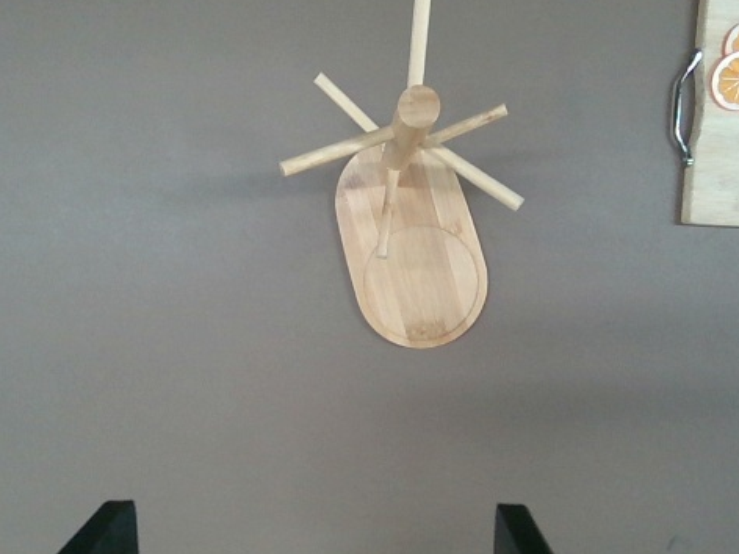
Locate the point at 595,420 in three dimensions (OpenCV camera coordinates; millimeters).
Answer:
(245, 156, 654)

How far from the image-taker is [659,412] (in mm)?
656

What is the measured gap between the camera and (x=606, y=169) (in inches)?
25.41

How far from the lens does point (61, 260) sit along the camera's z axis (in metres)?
0.628

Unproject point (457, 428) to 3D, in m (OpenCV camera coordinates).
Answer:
(0.095, 0.163, 0.649)

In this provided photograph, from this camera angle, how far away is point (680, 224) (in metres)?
0.650

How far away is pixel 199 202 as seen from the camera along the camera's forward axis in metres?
0.631

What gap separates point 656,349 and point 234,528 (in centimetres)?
49.7

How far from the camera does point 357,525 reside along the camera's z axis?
65.0 centimetres

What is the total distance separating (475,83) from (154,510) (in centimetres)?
56.9

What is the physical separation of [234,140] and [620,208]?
0.410 meters

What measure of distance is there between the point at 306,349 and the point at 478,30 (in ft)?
1.228

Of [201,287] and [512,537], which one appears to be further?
[201,287]

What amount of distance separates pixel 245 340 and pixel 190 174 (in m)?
0.182

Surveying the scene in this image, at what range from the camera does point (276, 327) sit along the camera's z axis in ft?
2.095

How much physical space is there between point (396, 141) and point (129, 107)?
0.336m

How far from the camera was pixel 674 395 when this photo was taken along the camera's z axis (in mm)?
656

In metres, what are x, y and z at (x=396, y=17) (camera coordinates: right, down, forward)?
(0.027, -0.263, 0.632)

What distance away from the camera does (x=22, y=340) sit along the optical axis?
2.064 ft

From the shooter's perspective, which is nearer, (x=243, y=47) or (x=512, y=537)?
(x=512, y=537)
